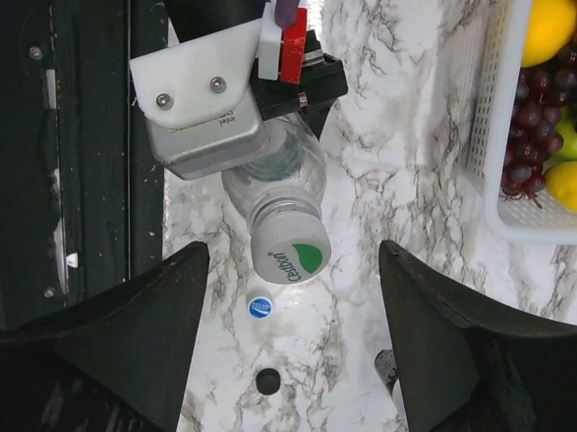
### Which edge of the image, left or right, is the blue cap @ column 259, row 306 closer to than the gripper is?
left

### If the camera focused exactly on the white-green cap @ column 291, row 248, would the black cap @ column 268, row 382 be blurred because it lies behind the focus or in front of the focus?
behind the focus

### If the blue cap @ column 259, row 306 and the white-green cap @ column 291, row 248 were towed in a line straight toward the camera, would the white-green cap @ column 291, row 248 be in front?
yes

